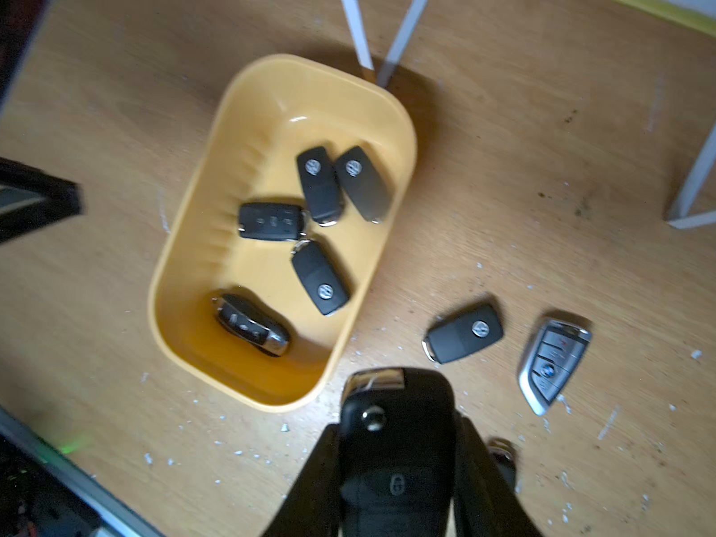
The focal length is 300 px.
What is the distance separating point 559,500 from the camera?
0.798 ft

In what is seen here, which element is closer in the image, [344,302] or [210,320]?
[344,302]

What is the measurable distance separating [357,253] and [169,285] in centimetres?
16.0

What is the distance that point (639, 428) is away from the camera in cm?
23.0

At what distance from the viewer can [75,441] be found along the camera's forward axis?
0.358 m

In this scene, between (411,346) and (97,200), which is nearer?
(411,346)

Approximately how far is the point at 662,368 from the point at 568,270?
106 millimetres

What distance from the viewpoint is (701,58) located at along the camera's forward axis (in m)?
0.226

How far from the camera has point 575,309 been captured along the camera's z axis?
0.245 meters

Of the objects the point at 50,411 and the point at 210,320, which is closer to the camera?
the point at 210,320

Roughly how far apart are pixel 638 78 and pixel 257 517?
51.8 cm

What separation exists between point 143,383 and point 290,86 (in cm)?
31.8

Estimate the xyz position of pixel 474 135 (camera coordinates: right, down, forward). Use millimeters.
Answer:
(109, -116, 269)

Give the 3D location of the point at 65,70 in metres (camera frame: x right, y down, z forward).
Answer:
(-0.339, -0.215, 0.385)

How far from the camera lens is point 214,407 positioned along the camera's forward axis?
0.321m

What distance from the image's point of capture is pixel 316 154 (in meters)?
0.285

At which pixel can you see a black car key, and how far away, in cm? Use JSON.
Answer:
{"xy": [396, 408], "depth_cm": 7.7}

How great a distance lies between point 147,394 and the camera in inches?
13.38
